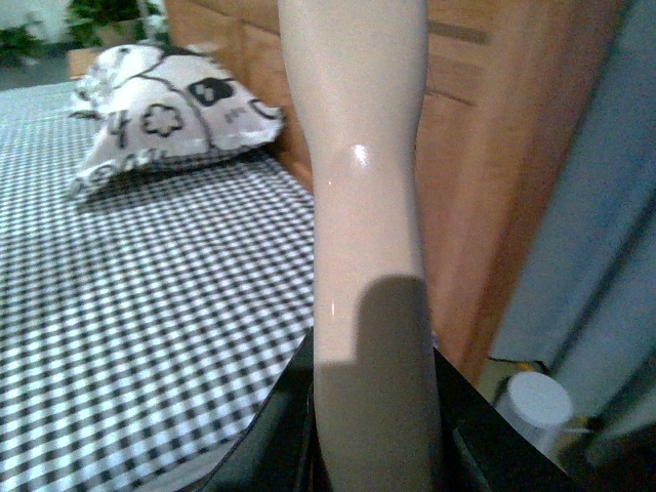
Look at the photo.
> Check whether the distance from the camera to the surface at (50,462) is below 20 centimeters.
no
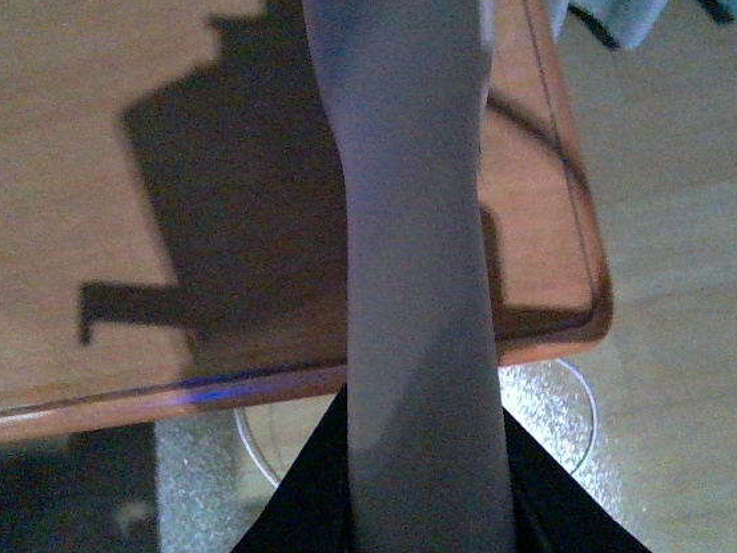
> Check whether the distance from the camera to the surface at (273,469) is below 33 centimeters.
no
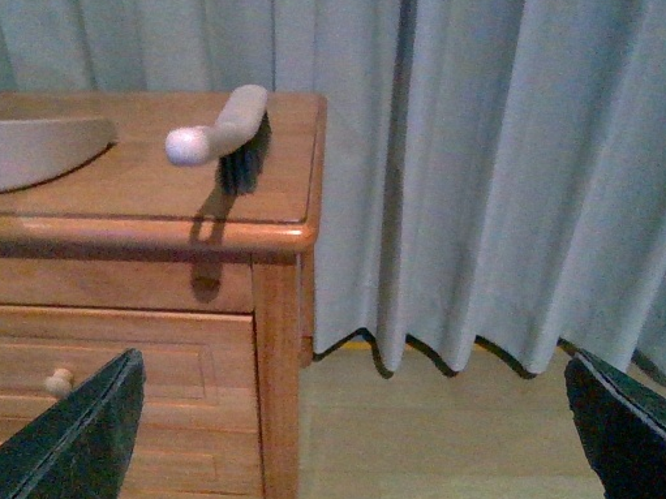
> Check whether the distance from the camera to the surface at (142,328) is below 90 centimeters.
yes
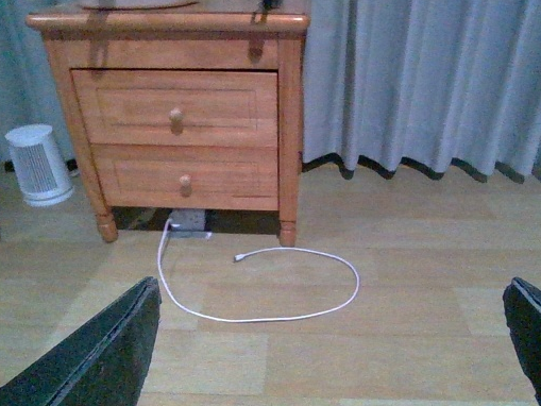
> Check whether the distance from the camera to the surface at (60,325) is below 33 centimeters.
no
